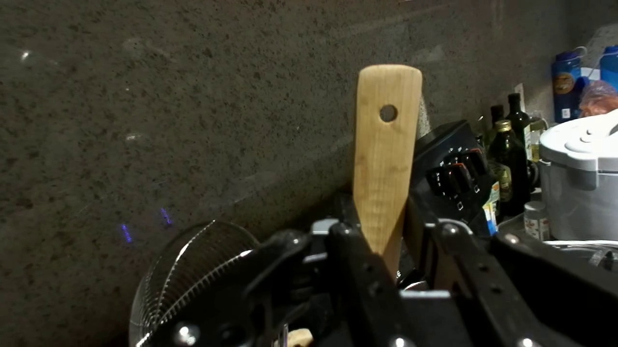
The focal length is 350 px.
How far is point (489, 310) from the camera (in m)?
0.079
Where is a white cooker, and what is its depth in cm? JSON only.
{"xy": [578, 164], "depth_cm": 63.5}
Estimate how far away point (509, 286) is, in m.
0.090
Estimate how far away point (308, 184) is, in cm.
54.8
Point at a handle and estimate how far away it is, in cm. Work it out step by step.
Location: (389, 82)
Opposite edges: (354, 166), (410, 173)
Size in pixels = √((410 − 354)² + (173 − 166)²) = 56 px
Real size ≈ 2.4 cm
Depth = focal length × real size / size in pixels = 350 × 2.4 / 56 = 15.0 cm
